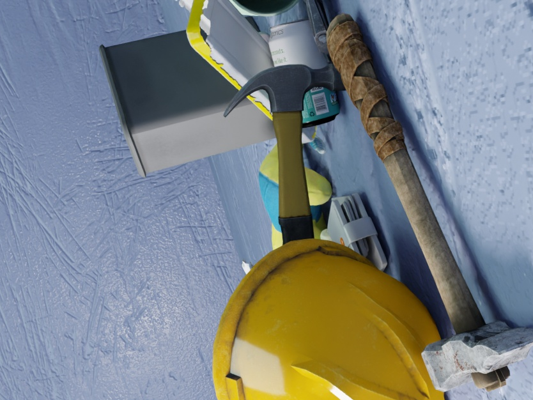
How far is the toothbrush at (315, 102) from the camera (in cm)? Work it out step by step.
Edges: (275, 25), (324, 152)
Physical size across the line of sight ≈ 17.1 cm
Size in pixels = √((324 - 275)² + (152 - 25)²) = 136 px
Focal length ≈ 590 px
Distance = focal length × physical size / size in pixels = 590 × 17.1 / 136 = 74.2 cm
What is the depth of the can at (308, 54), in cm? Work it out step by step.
Edges: (282, 24), (328, 121)
Physical size across the line of sight ≈ 11.0 cm
Size in pixels = √((328 - 282)² + (121 - 24)²) = 107 px
Distance = focal length × physical size / size in pixels = 590 × 11.0 / 107 = 60.7 cm
